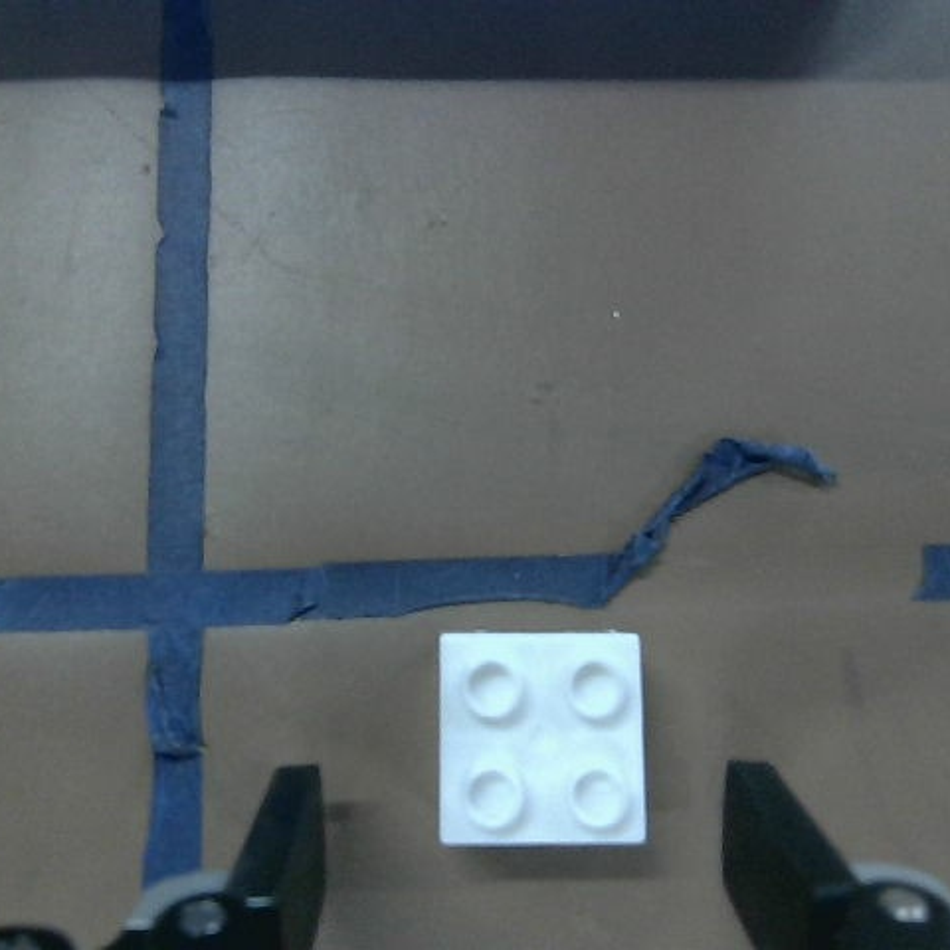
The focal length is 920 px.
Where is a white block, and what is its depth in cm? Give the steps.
Pixel: (539, 707)
Edge pixels: (543, 634), (543, 844)
Apparent span = 844 - 634 = 210 px
Physical span ~ 3.1 cm
Distance = focal length * physical span / apparent span = 920 * 3.1 / 210 = 13.6 cm
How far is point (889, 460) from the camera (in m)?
0.171
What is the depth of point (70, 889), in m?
0.157
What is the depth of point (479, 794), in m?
0.141
